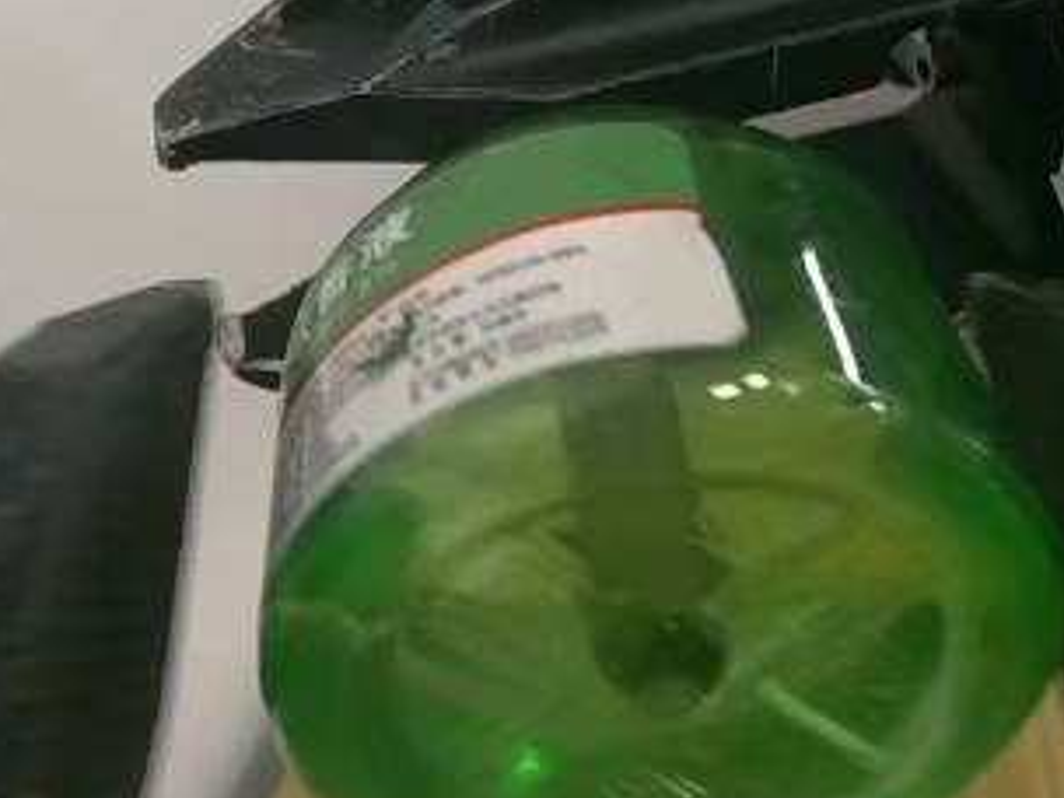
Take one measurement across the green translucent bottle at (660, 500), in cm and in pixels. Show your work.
Actual size ≈ 4.7 cm
Opposite edges: (263, 684), (969, 358)
Size in the image = sqrt((969 - 263)^2 + (684 - 358)^2) = 778 px
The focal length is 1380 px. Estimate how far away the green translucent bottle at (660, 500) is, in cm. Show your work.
Distance from the camera = focal length * actual size / size in the image = 1380 * 4.7 / 778 = 8.3 cm
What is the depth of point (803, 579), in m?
0.08
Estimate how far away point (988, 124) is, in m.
0.11
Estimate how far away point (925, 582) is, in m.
0.08
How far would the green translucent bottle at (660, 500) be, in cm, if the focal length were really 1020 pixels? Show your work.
Distance from the camera = focal length * actual size / size in the image = 1020 * 4.7 / 778 = 6.2 cm
